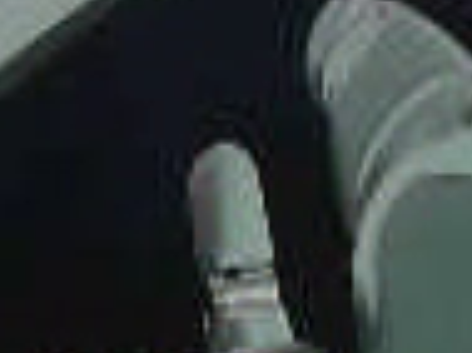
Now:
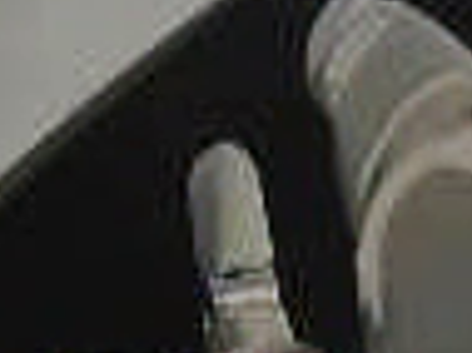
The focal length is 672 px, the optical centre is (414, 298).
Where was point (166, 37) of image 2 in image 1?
[82, 8]
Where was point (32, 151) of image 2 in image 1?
out of view
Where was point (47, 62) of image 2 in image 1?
out of view
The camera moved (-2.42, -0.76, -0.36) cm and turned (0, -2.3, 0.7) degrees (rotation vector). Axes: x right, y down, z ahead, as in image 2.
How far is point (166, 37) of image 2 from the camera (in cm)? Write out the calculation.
In image 1: (82, 8)
Lens distortion: too large to triangulate
Depth by eye ≈ 24.0 cm
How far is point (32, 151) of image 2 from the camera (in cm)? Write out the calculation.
In image 1: out of view, so can't triangulate
Depth by eye ≈ 21.0 cm
